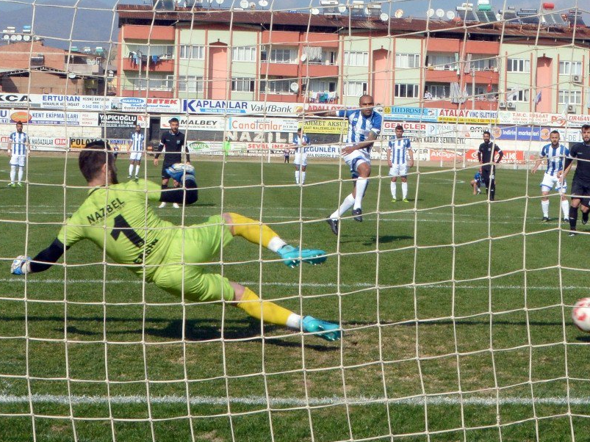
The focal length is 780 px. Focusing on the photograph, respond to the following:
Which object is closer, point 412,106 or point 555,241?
point 412,106

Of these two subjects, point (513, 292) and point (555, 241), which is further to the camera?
point (555, 241)

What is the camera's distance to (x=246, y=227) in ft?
18.0

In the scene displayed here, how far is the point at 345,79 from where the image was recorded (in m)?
5.04

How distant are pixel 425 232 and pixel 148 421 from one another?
339 inches

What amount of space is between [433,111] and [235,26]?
92.0 inches

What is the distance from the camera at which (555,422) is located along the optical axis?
425 cm

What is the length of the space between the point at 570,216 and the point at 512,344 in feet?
25.3

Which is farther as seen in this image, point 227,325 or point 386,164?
point 386,164

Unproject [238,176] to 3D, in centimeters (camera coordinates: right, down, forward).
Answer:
(-199, -157, 2767)

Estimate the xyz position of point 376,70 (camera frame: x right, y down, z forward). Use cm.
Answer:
(51, -94, 487)

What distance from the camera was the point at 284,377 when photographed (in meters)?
5.06

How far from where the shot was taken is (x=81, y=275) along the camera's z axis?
8392mm

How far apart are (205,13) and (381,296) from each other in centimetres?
363

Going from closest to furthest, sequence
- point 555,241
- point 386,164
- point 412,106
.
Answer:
point 412,106 → point 555,241 → point 386,164

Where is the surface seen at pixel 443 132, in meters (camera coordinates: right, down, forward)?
(1.16, -0.69, 6.06)

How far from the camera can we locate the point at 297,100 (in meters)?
5.20

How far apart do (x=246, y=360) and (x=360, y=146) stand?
1990 mm

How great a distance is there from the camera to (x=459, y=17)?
4506 millimetres

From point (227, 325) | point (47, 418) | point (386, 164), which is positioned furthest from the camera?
point (386, 164)

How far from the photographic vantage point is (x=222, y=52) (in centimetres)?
481

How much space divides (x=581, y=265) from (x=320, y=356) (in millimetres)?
5463

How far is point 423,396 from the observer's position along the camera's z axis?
4.28 meters
